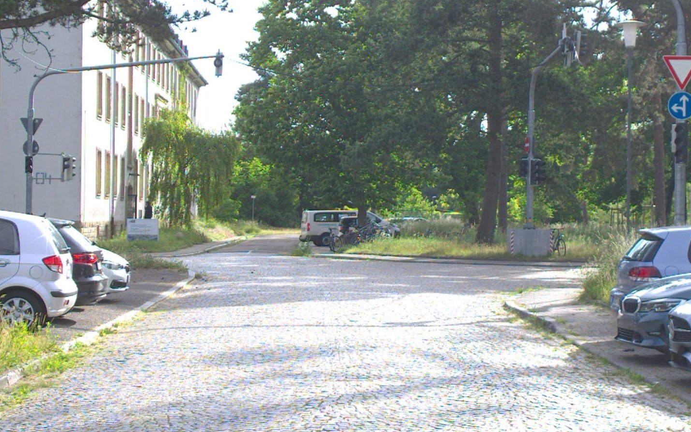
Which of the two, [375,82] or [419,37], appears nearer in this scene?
[419,37]

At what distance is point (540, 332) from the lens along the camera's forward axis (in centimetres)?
2355

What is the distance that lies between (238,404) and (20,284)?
6706 mm

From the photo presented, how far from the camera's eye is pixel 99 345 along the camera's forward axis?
66.1ft

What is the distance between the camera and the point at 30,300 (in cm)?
1950

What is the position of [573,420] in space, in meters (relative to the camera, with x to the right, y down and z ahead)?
(1.80, 1.60, 13.12)

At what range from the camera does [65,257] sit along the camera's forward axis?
1974 centimetres

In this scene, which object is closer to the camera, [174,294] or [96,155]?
[174,294]

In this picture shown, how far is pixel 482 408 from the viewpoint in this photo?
13.6 metres

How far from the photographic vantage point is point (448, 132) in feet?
200

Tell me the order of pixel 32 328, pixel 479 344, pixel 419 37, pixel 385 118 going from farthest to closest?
pixel 385 118, pixel 419 37, pixel 479 344, pixel 32 328

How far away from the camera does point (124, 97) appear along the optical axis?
254 ft

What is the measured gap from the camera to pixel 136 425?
12.0 metres

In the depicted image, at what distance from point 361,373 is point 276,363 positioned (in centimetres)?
125

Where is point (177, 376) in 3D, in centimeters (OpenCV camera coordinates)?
(-162, 154, 1603)

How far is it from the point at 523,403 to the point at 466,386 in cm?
125

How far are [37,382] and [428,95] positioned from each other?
48.3m

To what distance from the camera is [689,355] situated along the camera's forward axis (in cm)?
1581

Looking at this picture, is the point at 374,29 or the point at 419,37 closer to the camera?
the point at 419,37

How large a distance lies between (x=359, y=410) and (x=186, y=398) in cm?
166

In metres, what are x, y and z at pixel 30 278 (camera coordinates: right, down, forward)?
(-3.70, 0.73, 19.48)

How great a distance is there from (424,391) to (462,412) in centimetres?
153

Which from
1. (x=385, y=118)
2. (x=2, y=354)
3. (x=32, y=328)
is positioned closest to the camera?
(x=2, y=354)
